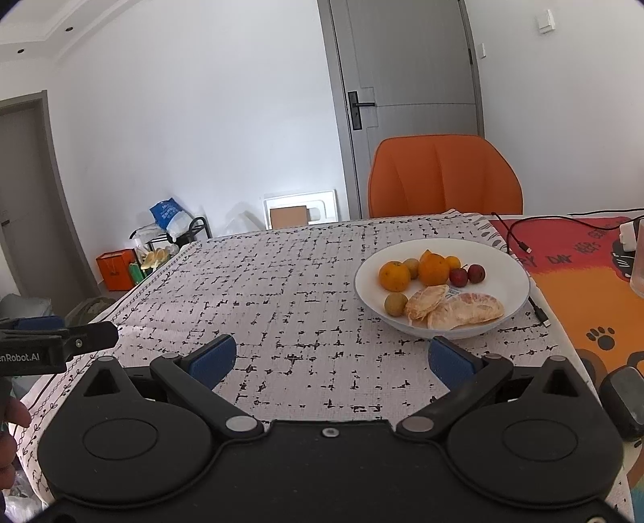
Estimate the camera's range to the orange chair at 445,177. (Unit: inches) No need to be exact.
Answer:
33 in.
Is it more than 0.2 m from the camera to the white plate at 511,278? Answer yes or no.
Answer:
Yes.
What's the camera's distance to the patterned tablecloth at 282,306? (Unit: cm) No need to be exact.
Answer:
39 cm.
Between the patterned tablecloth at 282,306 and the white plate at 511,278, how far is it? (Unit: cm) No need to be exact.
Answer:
29 cm.
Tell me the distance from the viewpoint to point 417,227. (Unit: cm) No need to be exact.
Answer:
56 cm.
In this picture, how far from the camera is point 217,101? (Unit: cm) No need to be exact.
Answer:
163 cm.
